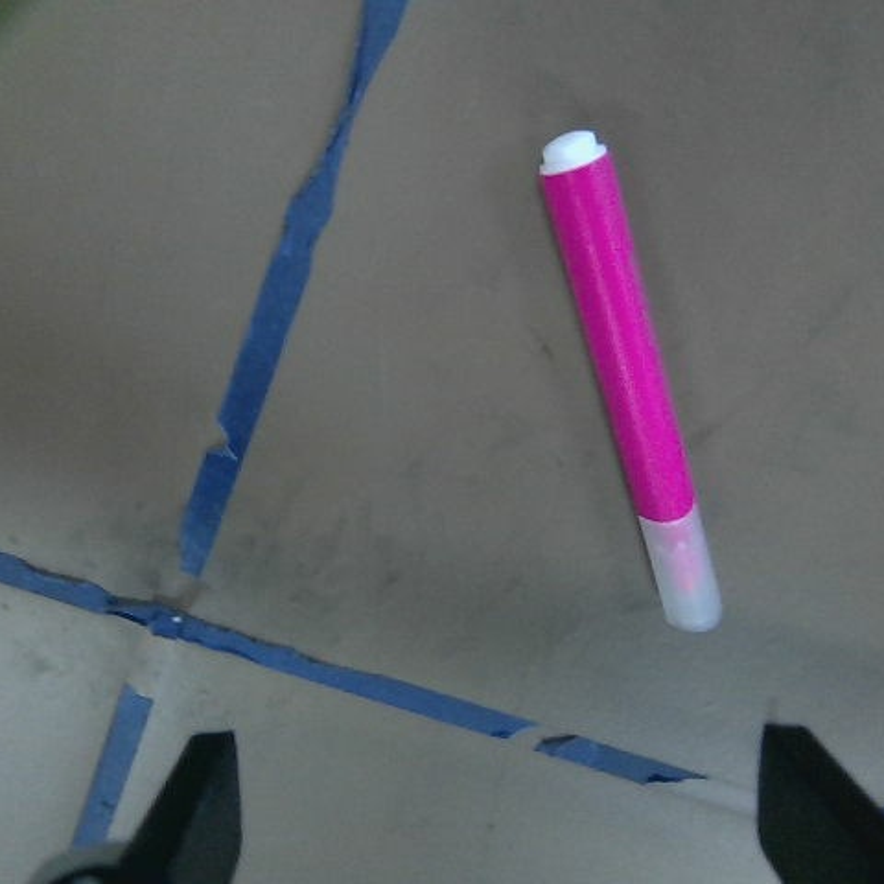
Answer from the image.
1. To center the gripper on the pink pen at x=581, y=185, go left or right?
right
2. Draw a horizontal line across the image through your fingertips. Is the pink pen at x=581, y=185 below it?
no
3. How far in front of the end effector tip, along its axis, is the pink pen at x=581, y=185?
~0.038 m
